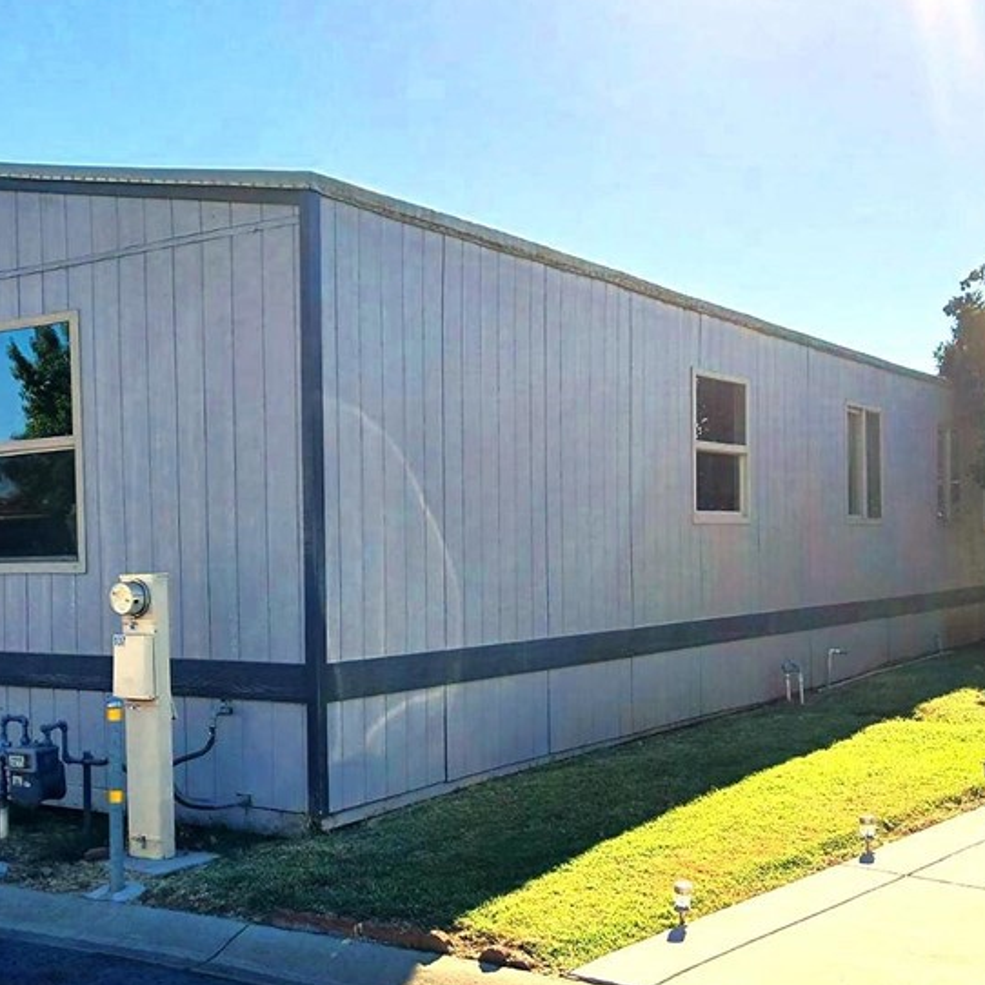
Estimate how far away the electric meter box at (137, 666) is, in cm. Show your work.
Edge pixels: (134, 632), (134, 701)
True size ≈ 36.8 cm
Size in the image = 701 − 632 = 69 px
Focal length ≈ 1340 px
Depth = focal length × true size ÷ size in the image = 1340 × 36.8 ÷ 69 = 714.7 cm
